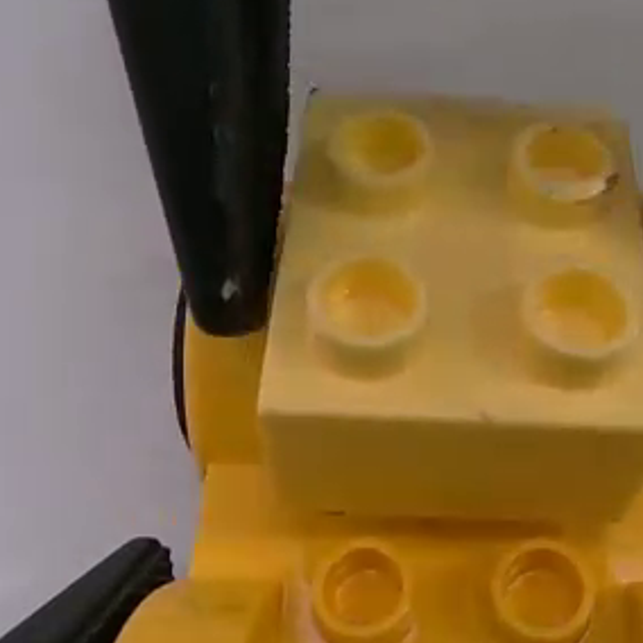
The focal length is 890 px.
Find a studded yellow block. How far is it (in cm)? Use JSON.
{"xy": [467, 361], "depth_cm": 7.3}
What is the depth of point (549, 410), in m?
0.071
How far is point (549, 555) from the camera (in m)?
0.083
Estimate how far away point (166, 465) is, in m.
0.113
